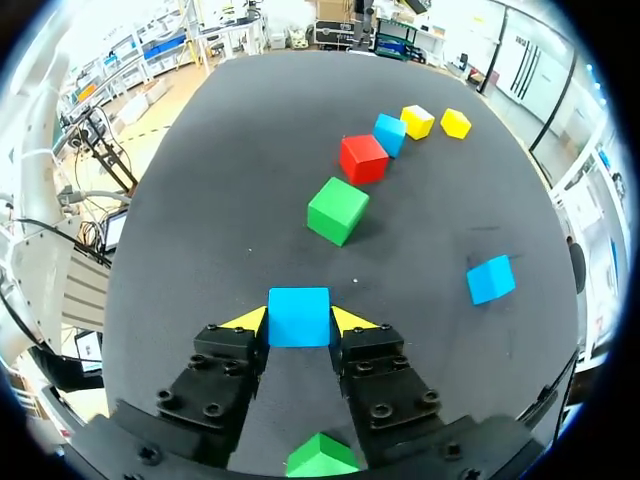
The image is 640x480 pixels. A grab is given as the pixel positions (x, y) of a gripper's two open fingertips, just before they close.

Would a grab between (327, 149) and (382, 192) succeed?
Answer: Yes

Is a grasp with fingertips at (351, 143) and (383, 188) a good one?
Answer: Yes

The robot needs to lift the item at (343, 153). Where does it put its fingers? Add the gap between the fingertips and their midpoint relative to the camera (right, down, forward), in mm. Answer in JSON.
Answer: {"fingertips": [[325, 174], [389, 157]], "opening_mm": 68, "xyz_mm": [46, -60, 174]}

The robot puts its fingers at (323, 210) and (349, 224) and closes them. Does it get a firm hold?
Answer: No

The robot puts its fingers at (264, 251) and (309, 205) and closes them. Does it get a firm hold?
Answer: No

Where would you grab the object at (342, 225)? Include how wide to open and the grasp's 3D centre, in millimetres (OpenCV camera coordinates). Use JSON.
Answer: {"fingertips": [[305, 200], [367, 235]], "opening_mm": 52, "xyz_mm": [21, -12, 150]}

